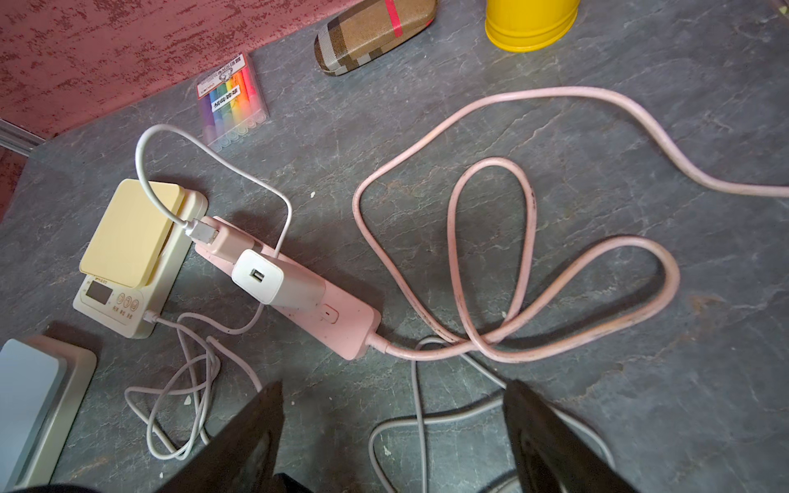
Distance from the end of the fingers to the white charger at (259,276), please.
14.8 cm

Is the pink adapter at (222,239) leftward or rightward of the gripper?
Left

how much left or right till im lined up with the yellow-topped electronic scale at (128,251)
Left: 32.0 cm

how far in front of the tool tip is the yellow-topped electronic scale at (128,251), along the approach
23.1 cm

What advance is still needed to bring the fingertips level with the pink power strip at (342,317)?
12.3 cm

depth of the pink adapter at (222,239)
24.4 cm

